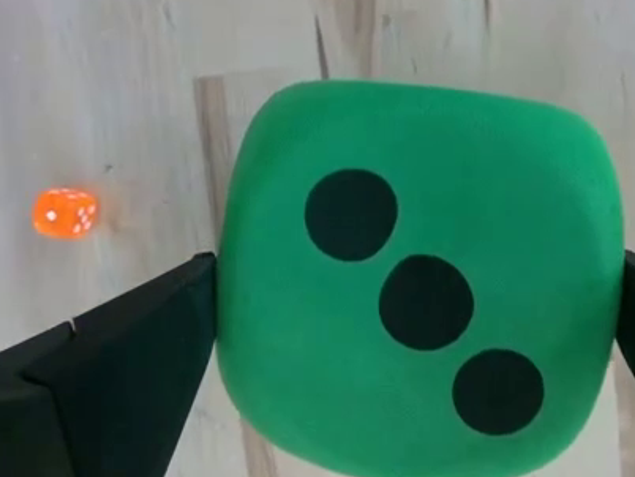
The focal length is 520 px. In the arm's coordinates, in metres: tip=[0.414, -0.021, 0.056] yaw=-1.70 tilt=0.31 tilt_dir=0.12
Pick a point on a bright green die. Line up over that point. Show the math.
Bright green die: at (417, 229)
Where the gripper would land: (427, 284)
Error right in the image ≈ -0.003 m
Error up in the image ≈ 0.014 m
Image right, in the arm's axes = (cos(yaw), sin(yaw)) = (cos(-1.70), sin(-1.70)) = (-0.129, -0.992)
Image up, in the arm's axes = (-sin(yaw), cos(yaw)) = (0.992, -0.129)
Move = error right · image right + error up · image up = -0.003 · (-0.129, -0.992) + 0.014 · (0.992, -0.129) = (0.014, 0.001) m
Goal = tip + move = (0.414, -0.021) + (0.014, 0.001) = (0.428, -0.020) m
Distance to move = √(0.014² + 0.001²) = 0.014 m
Lined up already (within 0.02 m)? 0.014 < 0.02, so yes
